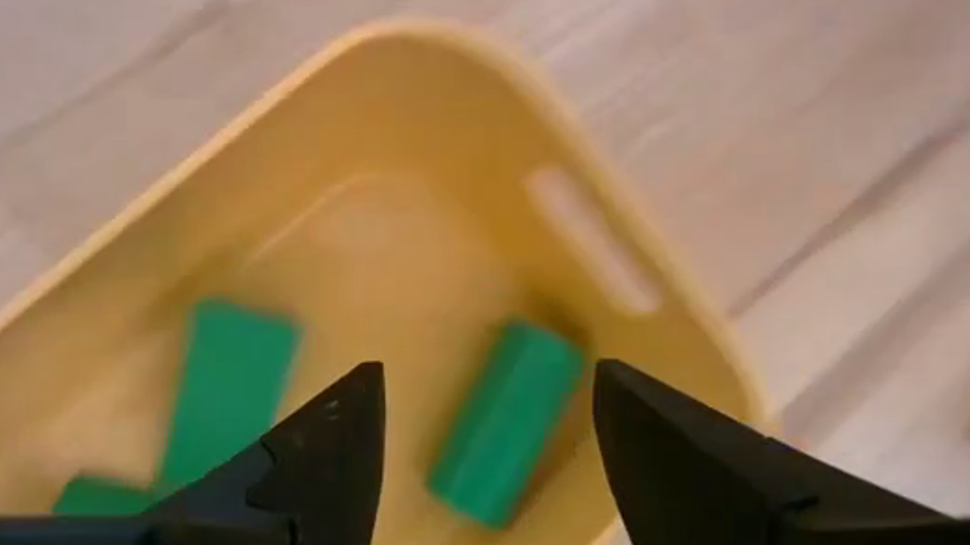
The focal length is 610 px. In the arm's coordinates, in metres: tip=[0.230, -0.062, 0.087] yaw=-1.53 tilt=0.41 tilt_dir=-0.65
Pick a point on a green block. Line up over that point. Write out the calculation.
Green block: at (507, 419)
Where the gripper would land: (385, 333)
Offset right in the image ≈ 0.032 m
Offset up in the image ≈ -0.024 m
Image right, in the arm's axes = (cos(yaw), sin(yaw)) = (cos(-1.53), sin(-1.53)) = (0.041, -0.999)
Image up, in the arm's axes = (-sin(yaw), cos(yaw)) = (0.999, 0.041)
Move = offset right · image right + offset up · image up = 0.032 · (0.041, -0.999) + (-0.024) · (0.999, 0.041) = (-0.023, -0.033) m
Target = tip + move = (0.230, -0.062) + (-0.023, -0.033) = (0.207, -0.095) m
Distance to move = √((-0.023)² + (-0.033)²) = 0.040 m
Lined up before moving (within 0.02 m)? 0.040 ≥ 0.02, so no
